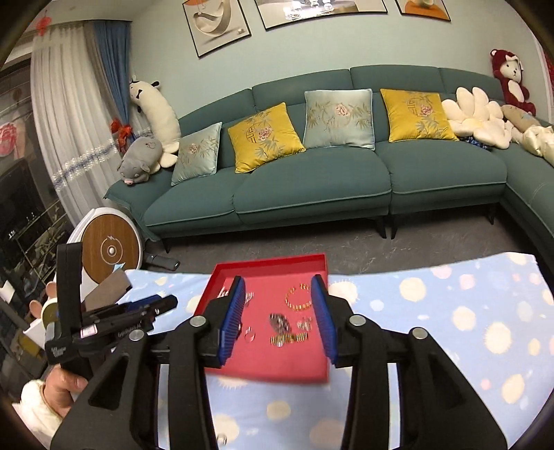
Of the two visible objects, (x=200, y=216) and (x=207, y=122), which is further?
(x=207, y=122)

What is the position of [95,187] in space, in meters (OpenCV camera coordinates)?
(-1.413, -0.286, 1.189)

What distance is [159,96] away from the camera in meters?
1.478

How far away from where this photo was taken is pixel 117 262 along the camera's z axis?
3.359 ft

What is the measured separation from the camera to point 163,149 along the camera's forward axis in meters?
1.466

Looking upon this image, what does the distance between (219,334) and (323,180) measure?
2.767ft

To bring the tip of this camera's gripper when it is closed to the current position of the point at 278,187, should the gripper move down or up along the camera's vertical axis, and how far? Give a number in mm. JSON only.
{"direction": "up", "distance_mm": 201}

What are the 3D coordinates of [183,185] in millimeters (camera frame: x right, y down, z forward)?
(-622, -264, 1307)

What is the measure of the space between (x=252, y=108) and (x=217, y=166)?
495 mm

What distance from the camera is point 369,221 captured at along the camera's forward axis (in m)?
1.126

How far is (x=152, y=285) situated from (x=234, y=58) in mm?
1639

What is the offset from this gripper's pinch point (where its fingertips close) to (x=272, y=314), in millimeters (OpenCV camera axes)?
(-9, 125, 230)

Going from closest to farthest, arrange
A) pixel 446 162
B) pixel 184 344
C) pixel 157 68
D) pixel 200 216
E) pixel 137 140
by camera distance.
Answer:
pixel 184 344 → pixel 446 162 → pixel 200 216 → pixel 137 140 → pixel 157 68

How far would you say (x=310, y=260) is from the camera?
16.33 inches

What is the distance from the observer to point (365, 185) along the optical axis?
79.6 centimetres

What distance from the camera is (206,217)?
1.041 m

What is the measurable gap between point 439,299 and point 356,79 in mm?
1398

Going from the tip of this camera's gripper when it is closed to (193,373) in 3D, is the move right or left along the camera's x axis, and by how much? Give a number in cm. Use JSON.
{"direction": "left", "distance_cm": 3.0}

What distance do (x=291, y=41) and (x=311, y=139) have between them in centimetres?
83.2

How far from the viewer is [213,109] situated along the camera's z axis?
4.706ft

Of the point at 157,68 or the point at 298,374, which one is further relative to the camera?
the point at 157,68

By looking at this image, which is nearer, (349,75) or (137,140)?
(349,75)

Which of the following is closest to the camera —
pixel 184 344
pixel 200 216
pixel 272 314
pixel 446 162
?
pixel 184 344

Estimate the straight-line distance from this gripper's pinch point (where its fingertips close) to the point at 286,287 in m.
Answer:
0.302

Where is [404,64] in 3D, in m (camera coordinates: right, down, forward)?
(0.901, -1.137, 0.984)

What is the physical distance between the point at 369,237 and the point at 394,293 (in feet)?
2.474

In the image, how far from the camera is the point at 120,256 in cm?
105.7
